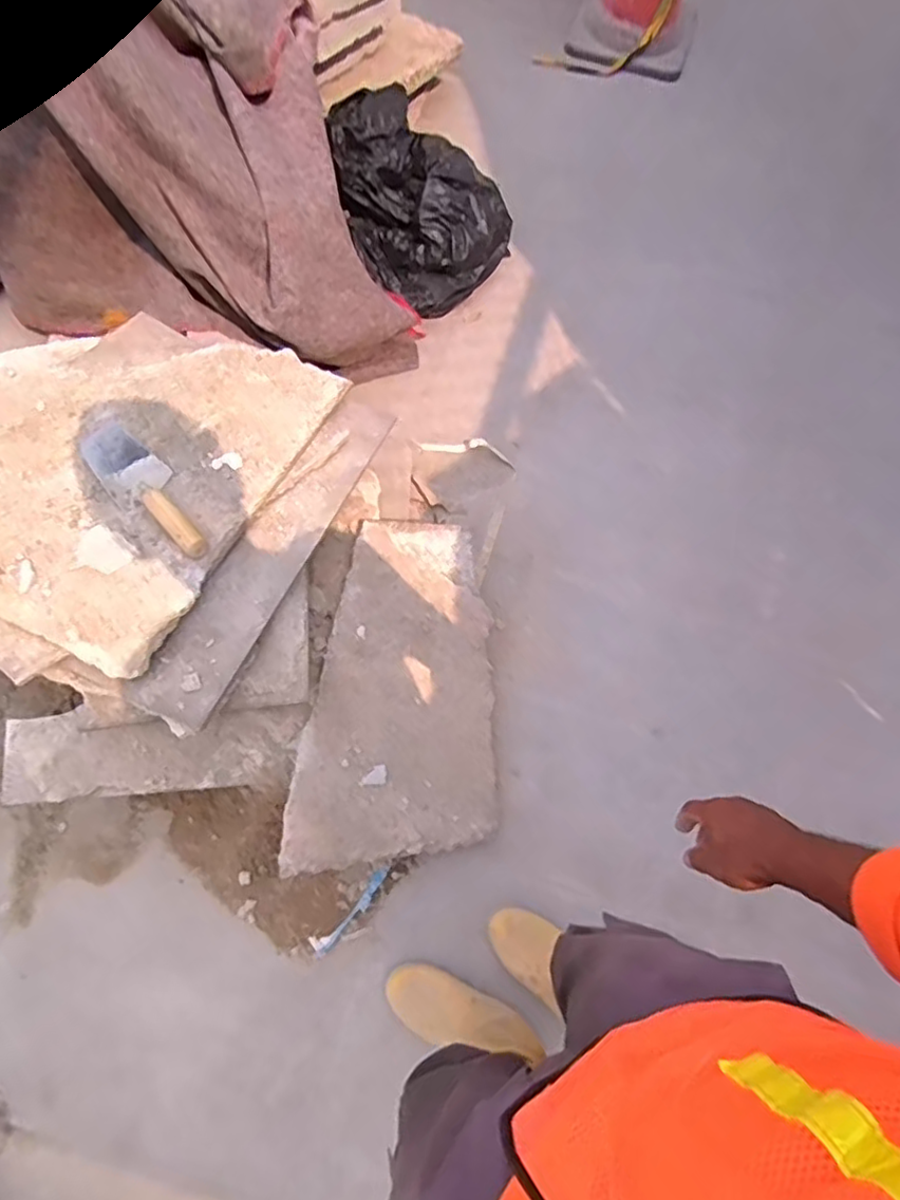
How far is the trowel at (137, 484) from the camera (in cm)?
97.6
